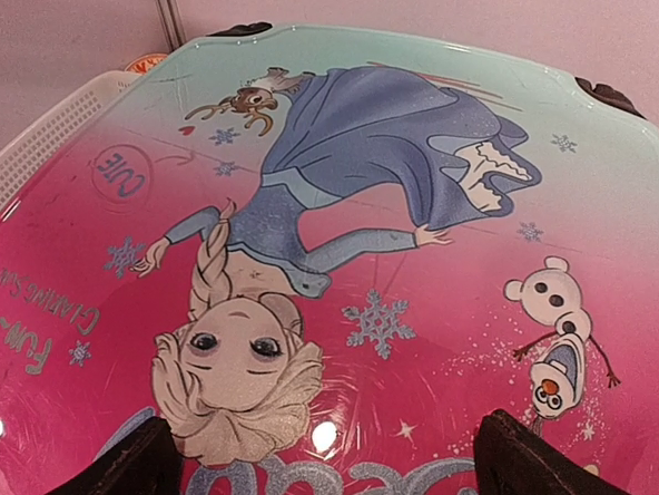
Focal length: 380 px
Pixel (439, 410) or pixel (389, 232): which one is farther away from the camera? Tell me briefly.
Answer:
pixel (389, 232)
What is the depth separation between the printed lid at (386, 203) and pixel (426, 39), the farther of the two? Tell me briefly.
Answer:
By about 9.3 cm.
Where along the depth axis is pixel (512, 378), counting from the camera? Answer in a sentence.
Answer:
The depth is 10.6 cm.
What is the depth value of pixel (375, 242)? Answer in a sentence.
Answer:
The depth is 14.0 cm.
